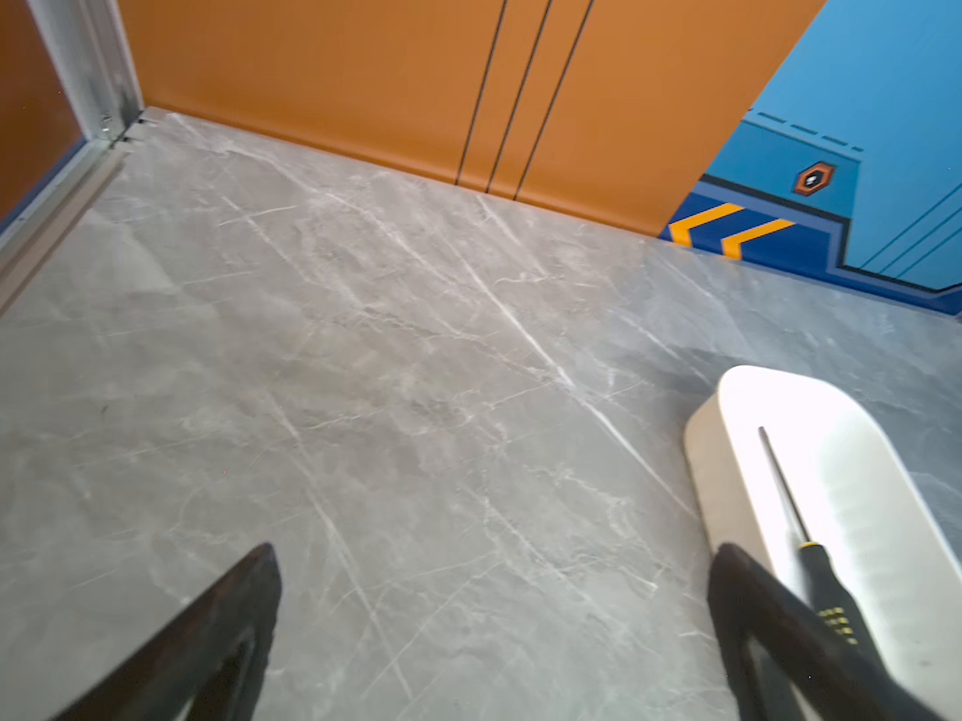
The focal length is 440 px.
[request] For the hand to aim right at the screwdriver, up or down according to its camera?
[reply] Down.
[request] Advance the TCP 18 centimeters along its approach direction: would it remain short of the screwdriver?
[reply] No.
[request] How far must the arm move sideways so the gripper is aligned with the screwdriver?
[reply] Right by 24.2 centimeters.
